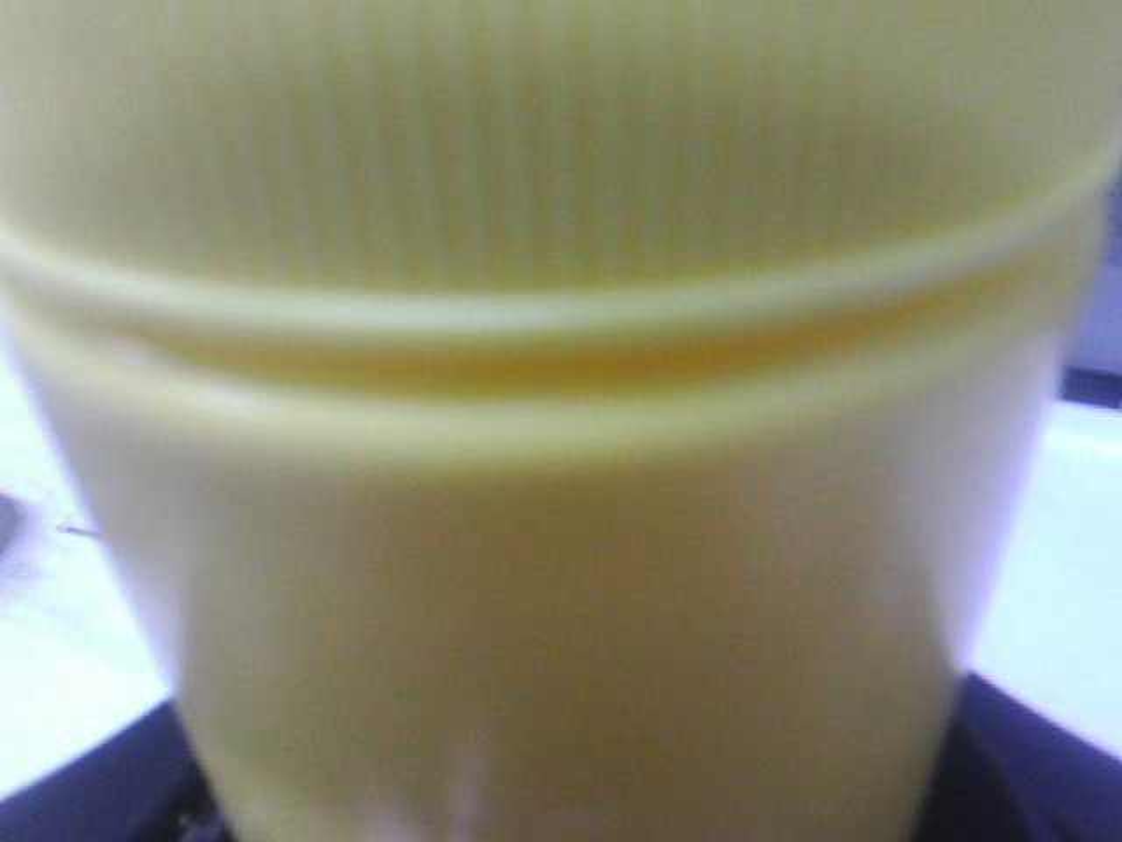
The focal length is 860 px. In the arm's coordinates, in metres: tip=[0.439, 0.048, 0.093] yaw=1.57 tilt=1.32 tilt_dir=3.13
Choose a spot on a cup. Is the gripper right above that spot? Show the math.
Cup: pixel (544, 385)
Going straight down, the gripper lands at: (578, 637)
Gap right in the picture ≈ -0.005 m
Gap up in the picture ≈ 0.047 m
Picture right, in the arm's axes = (cos(yaw), sin(yaw)) = (cos(1.57), sin(1.57)) = (0.001, 1.000)
Picture up, in the arm's axes = (-sin(yaw), cos(yaw)) = (-1.000, 0.001)
Move = gap right × picture right + gap up × picture up = -0.005 × (0.001, 1.000) + 0.047 × (-1.000, 0.001) = (-0.047, -0.005) m
Target = tip + move = (0.439, 0.048) + (-0.047, -0.005) = (0.392, 0.043) m
Length of the move = √((-0.047)² + (-0.005)²) = 0.047 m
Lined up (within 0.02 m)? 0.047 ≥ 0.02, so no
